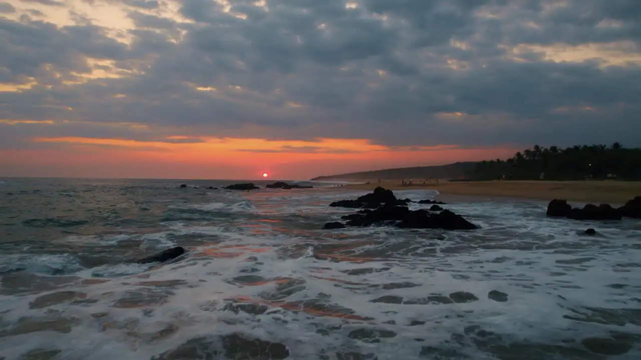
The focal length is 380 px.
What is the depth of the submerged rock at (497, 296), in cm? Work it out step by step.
Endpoints: (488, 293), (507, 299)
Actual span ≈ 31.7 cm
Apparent span = √((507 − 488)² + (299 − 293)²) = 20 px
Distance from the camera = focal length × actual span / apparent span = 380 × 31.7 / 20 = 602.3 cm
